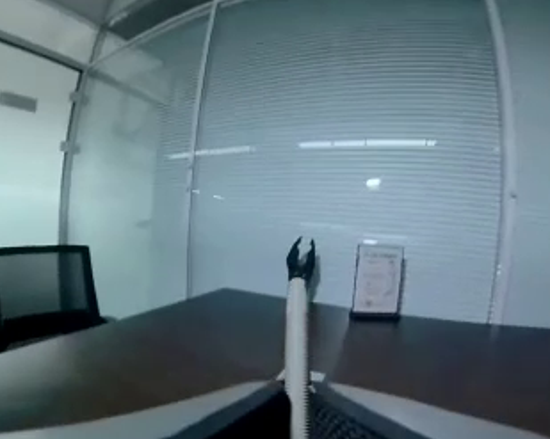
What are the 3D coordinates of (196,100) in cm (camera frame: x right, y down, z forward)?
(-38.3, -58.4, 126.2)

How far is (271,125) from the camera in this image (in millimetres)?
1095

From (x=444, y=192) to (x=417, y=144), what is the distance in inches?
7.55

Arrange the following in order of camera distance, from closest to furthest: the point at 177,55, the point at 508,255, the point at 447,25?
the point at 508,255 < the point at 447,25 < the point at 177,55

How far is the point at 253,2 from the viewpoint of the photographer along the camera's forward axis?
1186 mm

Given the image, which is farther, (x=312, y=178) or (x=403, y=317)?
(x=312, y=178)

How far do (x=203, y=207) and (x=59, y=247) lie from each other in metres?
0.670

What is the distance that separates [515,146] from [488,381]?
0.773 metres

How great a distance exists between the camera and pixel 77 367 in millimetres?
397

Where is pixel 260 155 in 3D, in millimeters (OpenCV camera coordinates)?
(-59, -265, 1106)

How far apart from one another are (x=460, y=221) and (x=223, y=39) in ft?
4.401

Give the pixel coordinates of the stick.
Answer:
(298, 336)

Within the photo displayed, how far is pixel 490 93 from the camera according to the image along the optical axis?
75.5cm

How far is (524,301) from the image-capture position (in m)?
0.663

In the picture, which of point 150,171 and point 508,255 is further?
point 150,171

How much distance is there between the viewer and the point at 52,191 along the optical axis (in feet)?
5.625

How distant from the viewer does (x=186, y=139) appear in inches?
50.63

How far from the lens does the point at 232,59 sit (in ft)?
3.955
